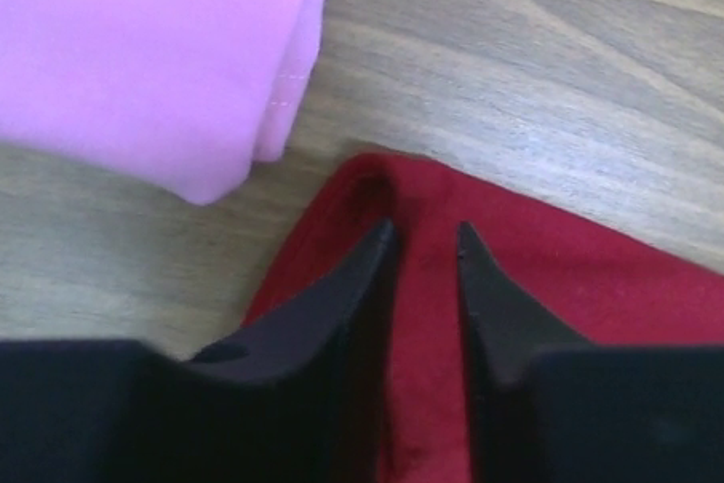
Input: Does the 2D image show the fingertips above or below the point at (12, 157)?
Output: below
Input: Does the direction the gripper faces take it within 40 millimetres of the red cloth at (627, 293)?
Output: nope
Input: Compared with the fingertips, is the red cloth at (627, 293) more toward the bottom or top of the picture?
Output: bottom
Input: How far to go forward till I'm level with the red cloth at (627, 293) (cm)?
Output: 1.0 centimetres
